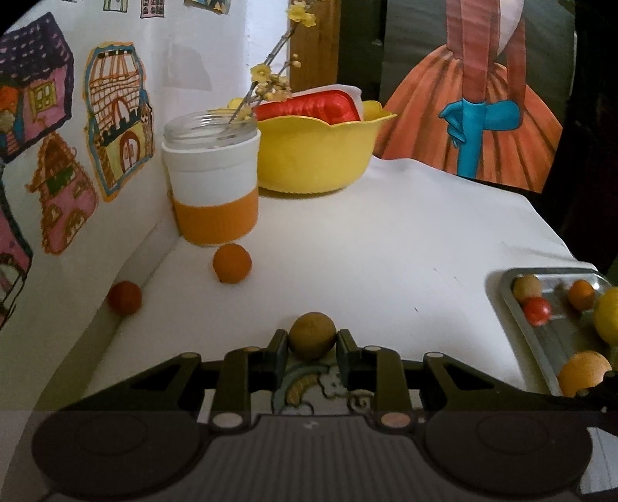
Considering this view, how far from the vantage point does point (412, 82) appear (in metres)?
0.54

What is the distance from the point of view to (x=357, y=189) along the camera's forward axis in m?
0.35

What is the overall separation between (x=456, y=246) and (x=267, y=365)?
24.0 centimetres

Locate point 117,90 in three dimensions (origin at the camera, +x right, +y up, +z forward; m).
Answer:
(-0.127, 0.116, 0.128)

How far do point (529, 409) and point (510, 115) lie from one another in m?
0.83

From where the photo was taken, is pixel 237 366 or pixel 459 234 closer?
pixel 237 366

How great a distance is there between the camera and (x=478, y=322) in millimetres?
190

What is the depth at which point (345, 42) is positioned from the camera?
495mm

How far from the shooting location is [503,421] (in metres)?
0.05

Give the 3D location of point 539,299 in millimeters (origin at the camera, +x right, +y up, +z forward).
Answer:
(187, -25, 180)

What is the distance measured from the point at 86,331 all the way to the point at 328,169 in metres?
0.26

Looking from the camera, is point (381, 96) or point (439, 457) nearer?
point (439, 457)

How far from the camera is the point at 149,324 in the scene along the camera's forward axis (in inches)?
6.87

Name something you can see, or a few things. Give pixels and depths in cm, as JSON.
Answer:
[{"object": "small brown fruit", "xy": [311, 335], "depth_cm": 15.0}, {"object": "orange ball", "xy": [231, 264], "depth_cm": 20.2}, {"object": "counter", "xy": [386, 239], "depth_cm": 26.8}]

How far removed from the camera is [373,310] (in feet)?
0.65

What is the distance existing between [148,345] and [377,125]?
0.942 ft

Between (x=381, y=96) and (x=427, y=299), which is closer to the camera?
(x=427, y=299)

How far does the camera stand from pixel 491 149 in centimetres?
62.4
